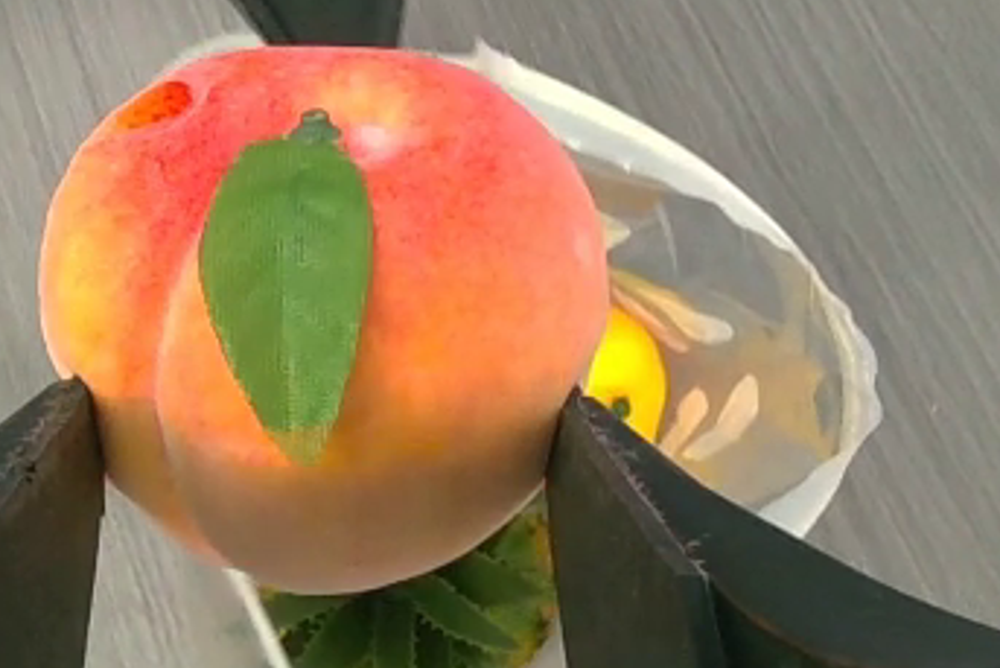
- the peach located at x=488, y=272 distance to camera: 126 millimetres
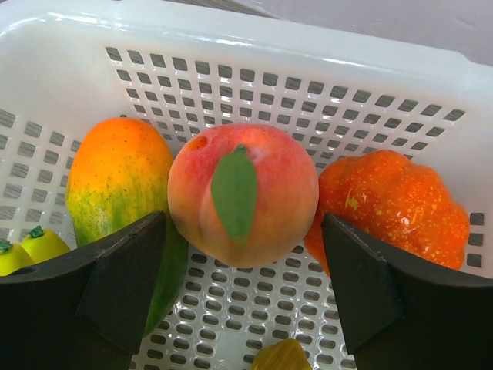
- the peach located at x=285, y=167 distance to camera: 125 millimetres
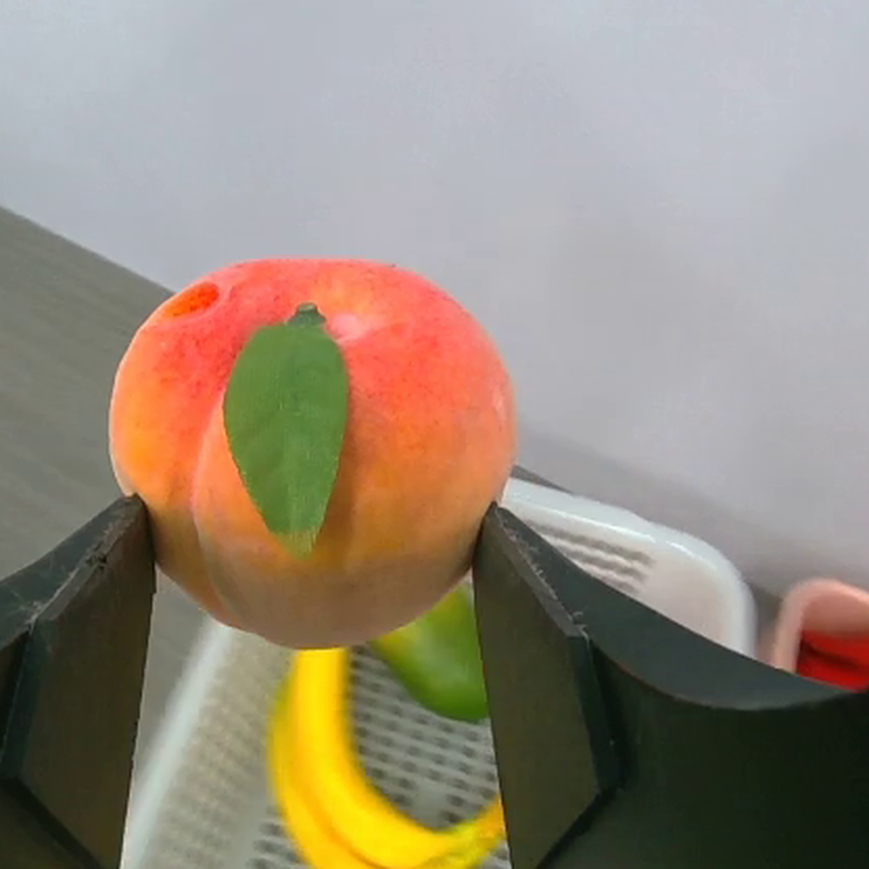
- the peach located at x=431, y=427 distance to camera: 125 millimetres
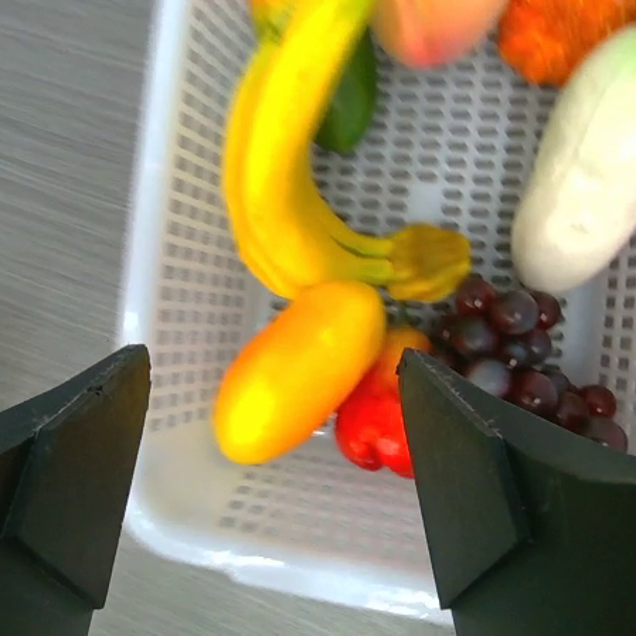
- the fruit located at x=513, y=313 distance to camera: 250 millimetres
